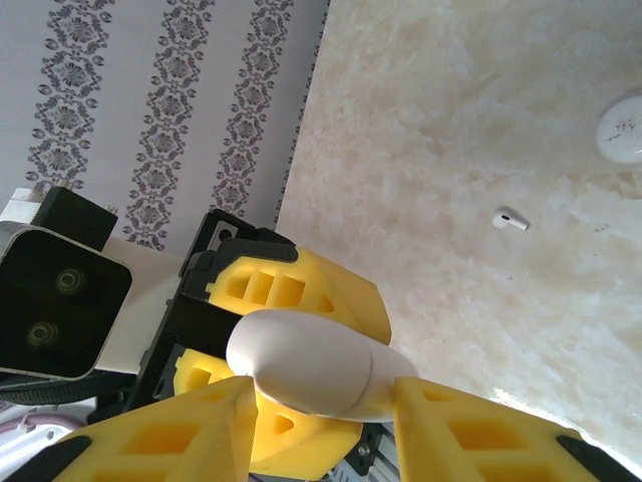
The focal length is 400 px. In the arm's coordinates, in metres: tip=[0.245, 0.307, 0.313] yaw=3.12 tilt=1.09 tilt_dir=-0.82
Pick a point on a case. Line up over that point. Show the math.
Case: at (311, 364)
Where the gripper would land: (323, 394)
Offset right in the picture ≈ 0.005 m (measured in the arm's xy plane; from this camera angle, the point appears left of the landing spot)
Offset up in the picture ≈ 0.007 m
Picture right, in the arm's axes = (cos(yaw), sin(yaw)) = (cos(3.12), sin(3.12)) = (-1.000, 0.022)
Picture up, in the arm's axes = (-sin(yaw), cos(yaw)) = (-0.022, -1.000)
Move = offset right × picture right + offset up × picture up = 0.005 × (-1.000, 0.022) + 0.007 × (-0.022, -1.000) = (-0.005, -0.007) m
Goal = tip + move = (0.245, 0.307) + (-0.005, -0.007) = (0.240, 0.300) m
Distance to move = √((-0.005)² + (-0.007)²) = 0.009 m
Lined up before the move (within 0.02 m)? 0.009 < 0.02, so yes
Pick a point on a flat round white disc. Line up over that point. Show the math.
Flat round white disc: at (622, 129)
Where the gripper would land: (323, 394)
Offset right in the picture ≈ 0.004 m
Offset up in the picture ≈ 0.163 m
Picture right, in the arm's axes = (cos(yaw), sin(yaw)) = (cos(3.12), sin(3.12)) = (-1.000, 0.022)
Picture up, in the arm's axes = (-sin(yaw), cos(yaw)) = (-0.022, -1.000)
Move = offset right × picture right + offset up × picture up = 0.004 × (-1.000, 0.022) + 0.163 × (-0.022, -1.000) = (-0.008, -0.163) m
Goal = tip + move = (0.245, 0.307) + (-0.008, -0.163) = (0.237, 0.144) m
Distance to move = √((-0.008)² + (-0.163)²) = 0.163 m
Lined up before the move (within 0.02 m)? 0.163 ≥ 0.02, so no
